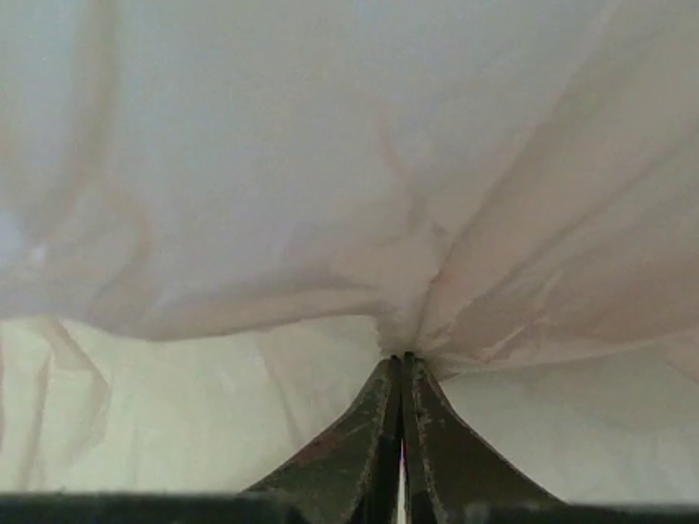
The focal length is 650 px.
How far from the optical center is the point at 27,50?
0.138 metres

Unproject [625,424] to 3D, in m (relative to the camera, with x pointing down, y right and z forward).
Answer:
(0.039, 0.067, 0.149)

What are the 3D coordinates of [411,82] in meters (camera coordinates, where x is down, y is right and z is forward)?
(-0.034, 0.012, 0.121)

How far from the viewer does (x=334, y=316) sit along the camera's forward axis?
0.161 meters

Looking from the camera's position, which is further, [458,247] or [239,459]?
[239,459]

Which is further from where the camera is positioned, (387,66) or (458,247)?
(458,247)

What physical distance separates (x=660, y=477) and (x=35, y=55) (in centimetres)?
17.0

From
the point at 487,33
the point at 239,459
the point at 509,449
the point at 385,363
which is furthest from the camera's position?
the point at 239,459

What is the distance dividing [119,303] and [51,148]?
4.3 centimetres

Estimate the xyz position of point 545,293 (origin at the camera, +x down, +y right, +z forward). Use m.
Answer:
(0.007, 0.044, 0.142)

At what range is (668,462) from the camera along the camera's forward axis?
0.149m

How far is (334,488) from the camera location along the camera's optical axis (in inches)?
2.98

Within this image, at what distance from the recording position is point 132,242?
16.1cm

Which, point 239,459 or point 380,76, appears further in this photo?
point 239,459

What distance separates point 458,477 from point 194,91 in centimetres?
9.1

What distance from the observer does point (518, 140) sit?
0.411 feet

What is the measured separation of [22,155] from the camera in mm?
155

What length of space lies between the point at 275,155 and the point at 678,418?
0.362ft

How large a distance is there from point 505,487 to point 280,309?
0.313 ft

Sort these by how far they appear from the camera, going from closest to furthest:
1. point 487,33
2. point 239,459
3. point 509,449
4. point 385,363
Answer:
point 487,33
point 385,363
point 509,449
point 239,459

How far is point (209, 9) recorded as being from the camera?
12.2 centimetres

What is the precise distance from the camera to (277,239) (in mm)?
147
